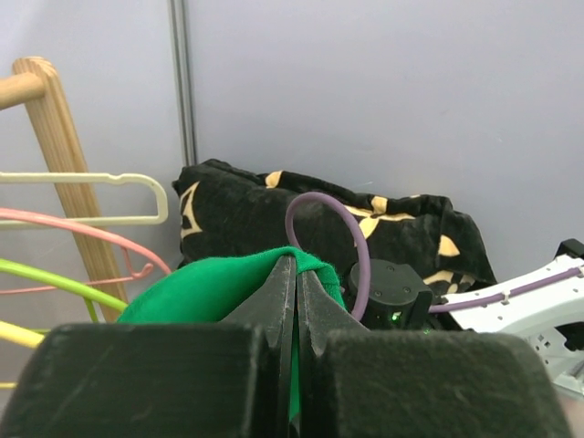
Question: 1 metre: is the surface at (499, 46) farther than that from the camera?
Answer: No.

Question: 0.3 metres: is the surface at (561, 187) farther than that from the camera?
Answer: Yes.

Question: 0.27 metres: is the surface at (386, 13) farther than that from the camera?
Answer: Yes.

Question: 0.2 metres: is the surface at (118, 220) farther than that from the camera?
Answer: Yes.

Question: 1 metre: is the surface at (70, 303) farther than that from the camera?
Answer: No.

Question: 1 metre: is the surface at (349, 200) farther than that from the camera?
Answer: No.

